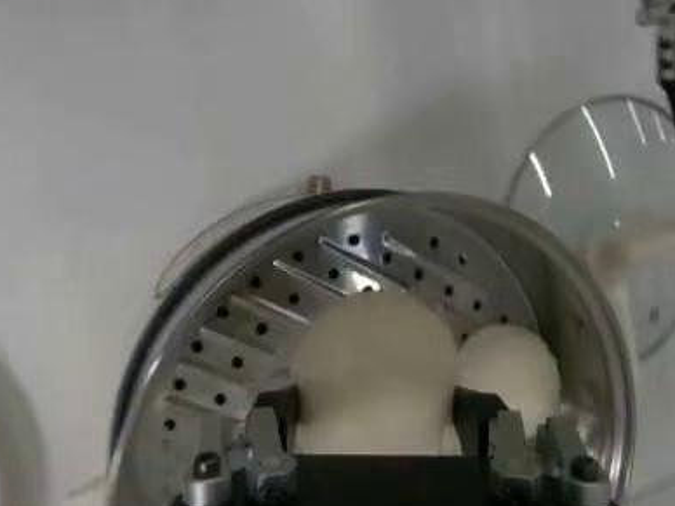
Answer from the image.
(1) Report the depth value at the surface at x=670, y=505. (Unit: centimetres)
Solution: I'd say 63.0 cm.
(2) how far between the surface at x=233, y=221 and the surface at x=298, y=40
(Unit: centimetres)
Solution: About 15.6 cm apart.
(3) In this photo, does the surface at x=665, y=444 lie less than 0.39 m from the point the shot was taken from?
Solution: Nope
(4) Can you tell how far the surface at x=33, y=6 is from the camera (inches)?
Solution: Somewhere near 15.8 in.
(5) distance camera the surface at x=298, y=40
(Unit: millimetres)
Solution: 468 mm, roughly.
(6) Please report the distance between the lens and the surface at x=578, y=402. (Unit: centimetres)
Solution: Roughly 36.5 cm.
